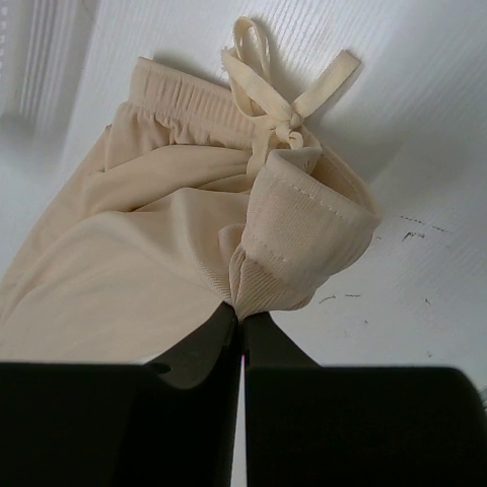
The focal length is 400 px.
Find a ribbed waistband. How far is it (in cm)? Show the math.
Position in the image: (182, 96)
Edge pixels: (186, 123), (202, 79)
Size in pixels = √((202 − 186)² + (123 − 79)²) = 47 px
True size ≈ 3.2 cm
Depth = focal length × true size / size in pixels = 400 × 3.2 / 47 = 27.2 cm
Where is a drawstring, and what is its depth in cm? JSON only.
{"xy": [278, 119], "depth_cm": 25.8}
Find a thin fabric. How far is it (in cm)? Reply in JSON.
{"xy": [206, 200], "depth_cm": 26.6}
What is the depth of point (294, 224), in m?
0.138
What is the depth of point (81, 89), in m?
0.320
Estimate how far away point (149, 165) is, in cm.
29.6
